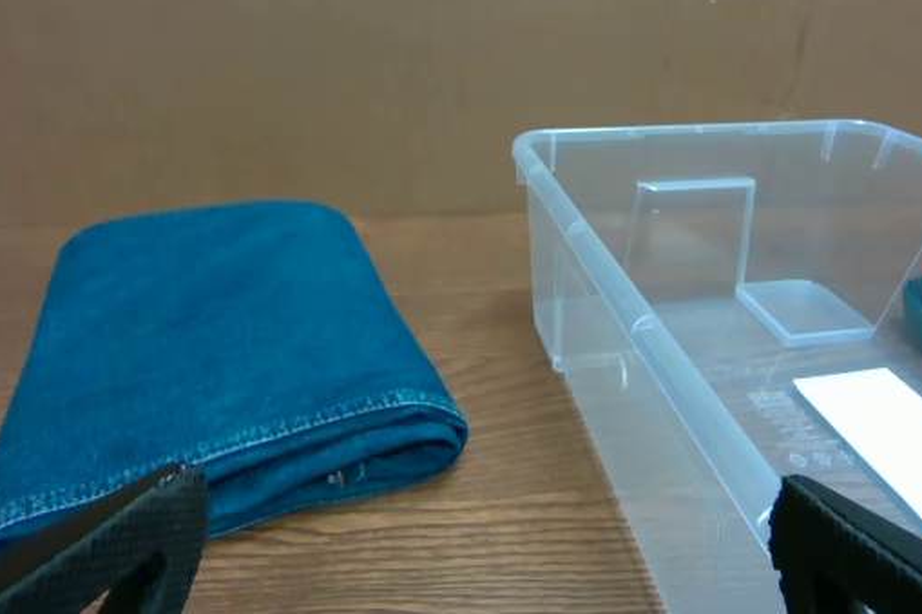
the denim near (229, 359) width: 210 mm
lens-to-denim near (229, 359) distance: 308 mm
